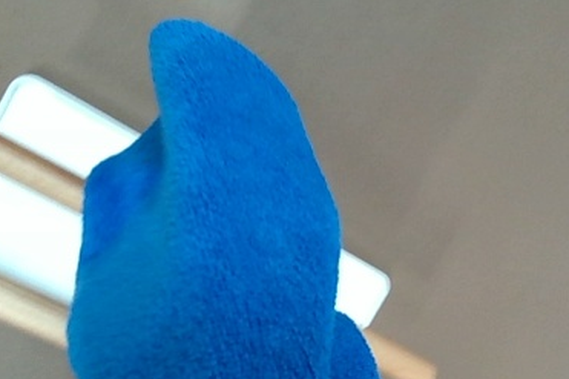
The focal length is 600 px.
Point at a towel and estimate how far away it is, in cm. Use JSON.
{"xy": [224, 373], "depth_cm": 12.5}
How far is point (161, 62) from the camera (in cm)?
15.8
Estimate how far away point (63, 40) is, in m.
0.31
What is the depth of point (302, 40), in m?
0.34
